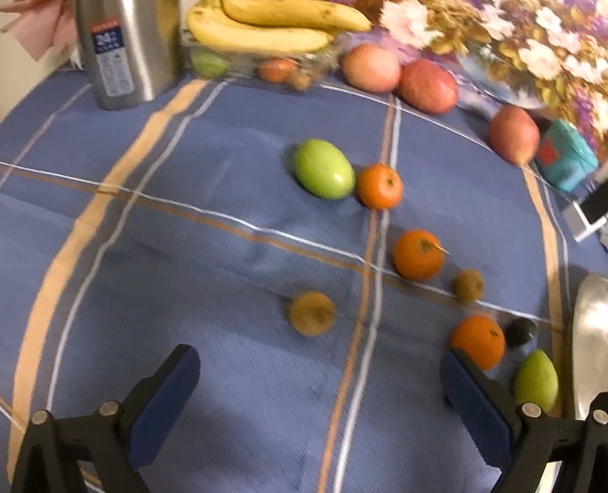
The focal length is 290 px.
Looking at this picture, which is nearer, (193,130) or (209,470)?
(209,470)

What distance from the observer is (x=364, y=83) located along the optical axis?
0.31 metres

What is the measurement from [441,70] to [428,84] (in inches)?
1.41

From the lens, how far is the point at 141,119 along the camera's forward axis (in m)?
0.25

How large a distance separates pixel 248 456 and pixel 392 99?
397mm

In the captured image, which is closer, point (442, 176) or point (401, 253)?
point (401, 253)

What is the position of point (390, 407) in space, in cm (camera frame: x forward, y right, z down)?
(15.5, 5.4, 10.1)

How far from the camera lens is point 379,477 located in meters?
0.13

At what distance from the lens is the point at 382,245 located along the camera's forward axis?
210 millimetres

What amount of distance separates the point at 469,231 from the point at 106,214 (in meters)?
0.31

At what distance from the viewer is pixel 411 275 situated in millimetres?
188

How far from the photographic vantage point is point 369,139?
0.886 ft

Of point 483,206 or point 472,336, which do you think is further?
point 483,206

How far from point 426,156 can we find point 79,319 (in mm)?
340

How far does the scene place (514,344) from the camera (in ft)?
0.58

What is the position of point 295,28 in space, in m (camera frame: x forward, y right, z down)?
(0.274, -0.013, -0.263)

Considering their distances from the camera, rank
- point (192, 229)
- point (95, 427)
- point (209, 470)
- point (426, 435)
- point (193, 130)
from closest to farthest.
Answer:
point (95, 427)
point (209, 470)
point (426, 435)
point (192, 229)
point (193, 130)

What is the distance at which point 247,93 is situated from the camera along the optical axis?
287 mm

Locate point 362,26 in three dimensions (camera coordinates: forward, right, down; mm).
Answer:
(254, 63, -253)

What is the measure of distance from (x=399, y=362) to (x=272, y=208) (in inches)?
5.58

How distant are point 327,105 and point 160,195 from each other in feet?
0.65

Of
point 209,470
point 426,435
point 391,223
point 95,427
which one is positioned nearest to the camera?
point 95,427

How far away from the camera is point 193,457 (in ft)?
0.41
